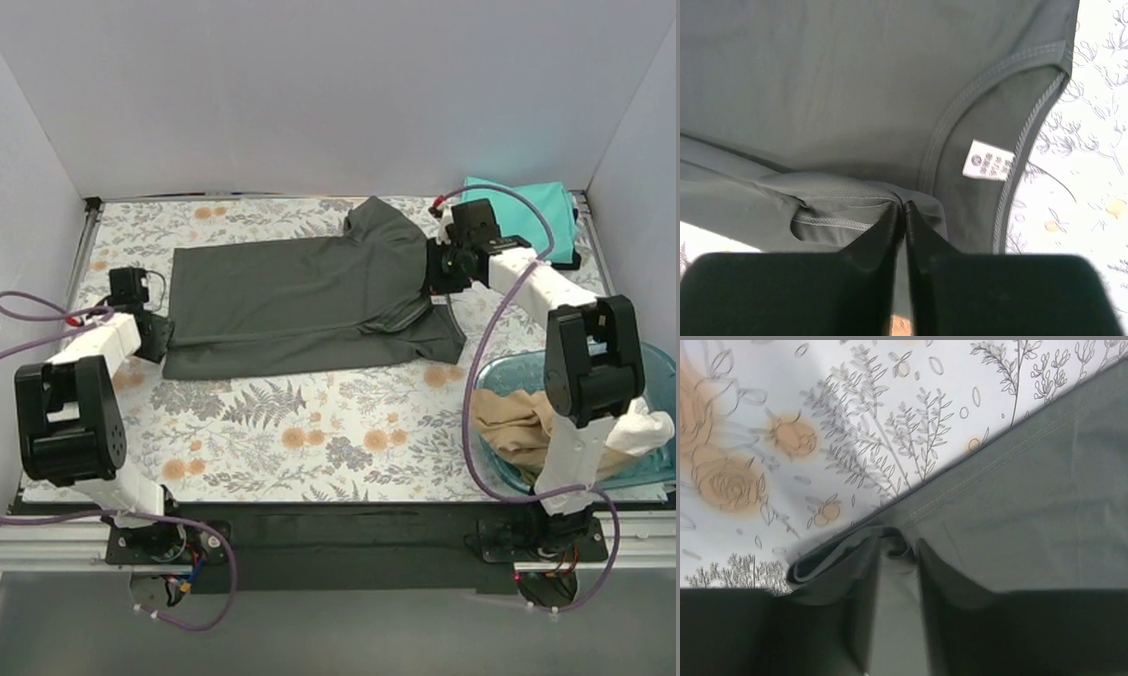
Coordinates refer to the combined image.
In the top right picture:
**Question:** If I'm looking through this camera, how far away is the grey shirt at x=820, y=84, in mm? Leave out the unit.
**Answer:** 220

**Question:** the white neck label at x=987, y=159 less than 200 mm from the end effector fingertips
(Y/N)
**Answer:** Y.

**Question:** Side offset from my fingertips to the grey shirt at x=820, y=84, in mm? Leave out the unit. Count right as positive.
**Answer:** -66

